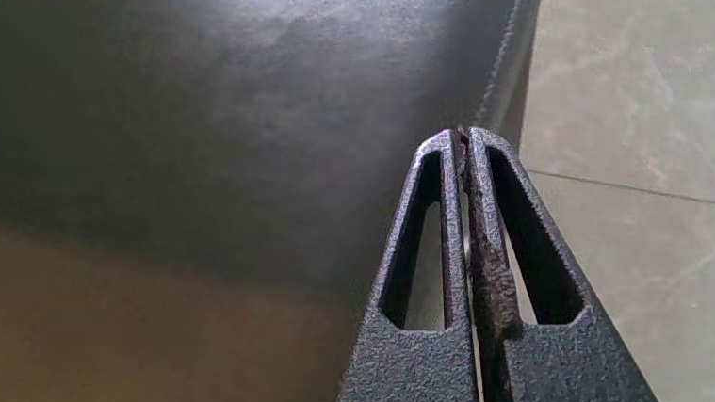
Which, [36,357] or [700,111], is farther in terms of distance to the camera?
[700,111]

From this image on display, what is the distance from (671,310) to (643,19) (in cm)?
59.3

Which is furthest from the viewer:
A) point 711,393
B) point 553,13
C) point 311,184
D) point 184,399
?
point 553,13

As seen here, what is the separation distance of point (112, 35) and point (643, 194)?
78.0cm

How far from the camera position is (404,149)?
8.41 inches

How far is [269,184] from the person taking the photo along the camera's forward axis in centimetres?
21.5

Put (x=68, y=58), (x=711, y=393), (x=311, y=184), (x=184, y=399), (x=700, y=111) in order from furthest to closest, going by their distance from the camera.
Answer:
1. (x=700, y=111)
2. (x=711, y=393)
3. (x=68, y=58)
4. (x=311, y=184)
5. (x=184, y=399)

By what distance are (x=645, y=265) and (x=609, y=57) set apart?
1.360ft

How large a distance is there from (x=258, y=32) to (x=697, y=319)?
70.1cm

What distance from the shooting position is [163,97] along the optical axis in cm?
24.5

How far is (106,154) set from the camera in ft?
0.767

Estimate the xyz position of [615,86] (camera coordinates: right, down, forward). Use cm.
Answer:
(43.9, -19.3, 97.2)

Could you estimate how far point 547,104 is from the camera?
0.966m

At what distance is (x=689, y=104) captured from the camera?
930 millimetres

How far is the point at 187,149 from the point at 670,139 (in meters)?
0.869

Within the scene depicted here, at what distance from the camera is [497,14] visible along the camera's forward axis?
0.244m

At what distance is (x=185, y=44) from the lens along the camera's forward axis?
0.261m

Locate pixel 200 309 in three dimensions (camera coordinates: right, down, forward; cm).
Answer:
(-4.7, 3.3, 19.3)

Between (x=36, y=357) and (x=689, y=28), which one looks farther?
(x=689, y=28)

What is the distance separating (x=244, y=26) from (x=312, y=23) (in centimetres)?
3.0

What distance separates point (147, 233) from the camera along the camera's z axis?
212mm

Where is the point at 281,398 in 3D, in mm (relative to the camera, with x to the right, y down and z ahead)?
(-20, 55, 173)
